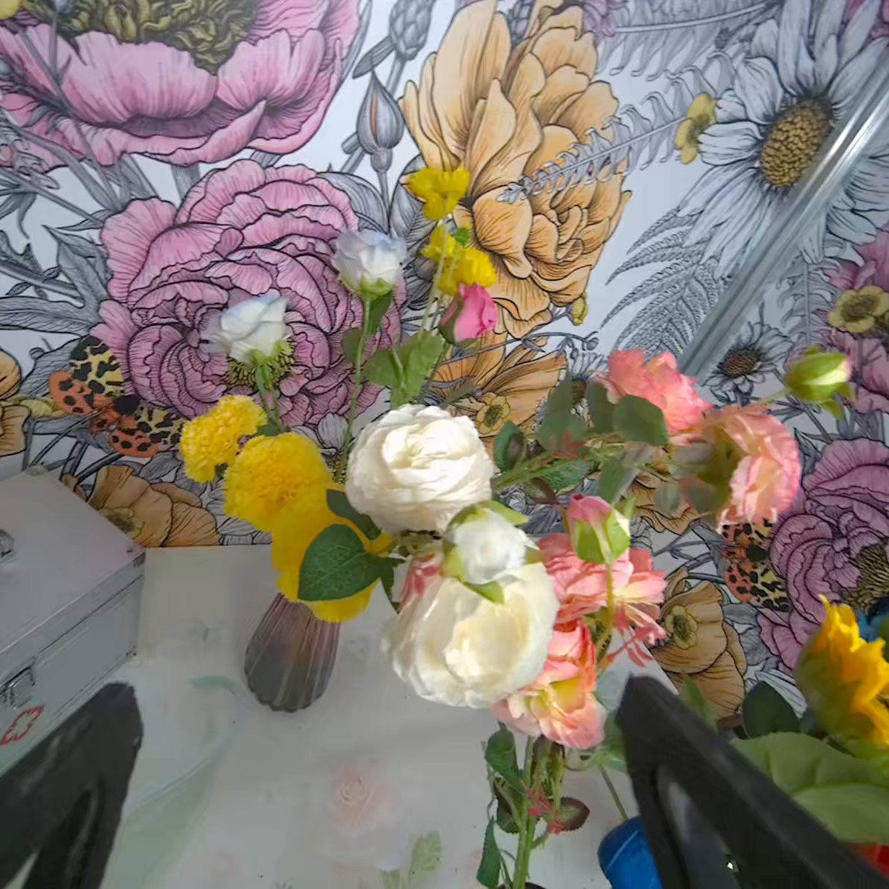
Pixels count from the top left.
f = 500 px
Q: Taking the green leaf at (870, 807) as the reference point, is the big leaf at (342, 569) to the right or to the left in the picture?
A: Left.
Q: Quick one: in the image, is the green leaf at (870, 807) down or up from the big leaf at (342, 569)?
A: Down.
Q: Does 2 inches of forward motion overshoot the big leaf at (342, 569), in terms of where the gripper's fingertips end up? Answer yes or no.
A: No.
